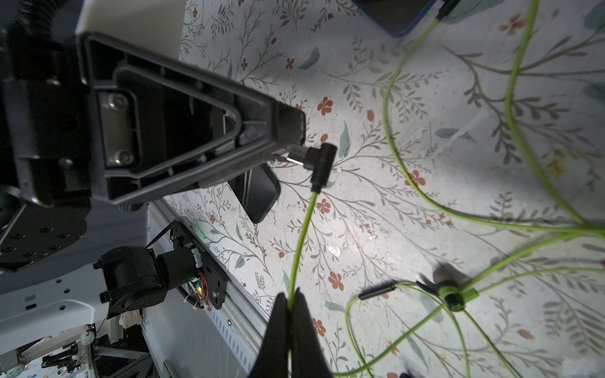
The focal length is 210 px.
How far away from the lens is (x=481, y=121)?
13.9cm

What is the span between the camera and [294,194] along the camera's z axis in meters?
0.249

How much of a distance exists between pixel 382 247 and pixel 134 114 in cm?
19.3

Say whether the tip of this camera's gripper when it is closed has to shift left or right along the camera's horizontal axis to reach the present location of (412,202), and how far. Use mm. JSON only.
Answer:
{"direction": "right", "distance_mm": 95}

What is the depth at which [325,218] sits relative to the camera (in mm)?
223

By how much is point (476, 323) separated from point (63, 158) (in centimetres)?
25.1

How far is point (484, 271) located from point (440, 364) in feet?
0.264

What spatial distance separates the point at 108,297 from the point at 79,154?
12.34 inches

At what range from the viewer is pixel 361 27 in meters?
0.184

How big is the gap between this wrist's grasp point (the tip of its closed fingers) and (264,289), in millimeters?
225

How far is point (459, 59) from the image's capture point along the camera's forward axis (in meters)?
0.144

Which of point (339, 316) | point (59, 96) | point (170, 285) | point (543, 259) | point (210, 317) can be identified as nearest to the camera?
point (59, 96)

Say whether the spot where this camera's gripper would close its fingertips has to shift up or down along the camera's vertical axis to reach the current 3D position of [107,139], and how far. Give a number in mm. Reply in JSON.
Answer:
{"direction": "up", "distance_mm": 67}

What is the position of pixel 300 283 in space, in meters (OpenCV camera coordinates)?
(0.009, 0.110, 0.254)

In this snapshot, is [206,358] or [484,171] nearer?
[484,171]

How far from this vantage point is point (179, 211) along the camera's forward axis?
0.463 meters

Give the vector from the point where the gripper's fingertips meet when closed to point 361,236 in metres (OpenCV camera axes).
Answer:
(0.064, -0.006, 0.105)

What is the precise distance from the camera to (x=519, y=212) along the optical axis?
13.2cm

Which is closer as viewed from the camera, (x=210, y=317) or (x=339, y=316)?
(x=339, y=316)

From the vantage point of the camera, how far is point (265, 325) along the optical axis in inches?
12.04

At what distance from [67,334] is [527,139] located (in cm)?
53.0

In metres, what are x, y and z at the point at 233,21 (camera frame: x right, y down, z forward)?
(-0.083, -0.211, 0.293)

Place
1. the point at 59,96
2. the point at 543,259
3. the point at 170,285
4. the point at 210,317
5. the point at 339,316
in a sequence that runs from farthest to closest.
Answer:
the point at 210,317
the point at 170,285
the point at 339,316
the point at 543,259
the point at 59,96

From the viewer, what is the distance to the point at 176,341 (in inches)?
21.70

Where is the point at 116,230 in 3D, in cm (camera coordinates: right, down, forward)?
(-47.5, 11.4, 57.1)

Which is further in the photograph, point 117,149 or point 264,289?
point 264,289
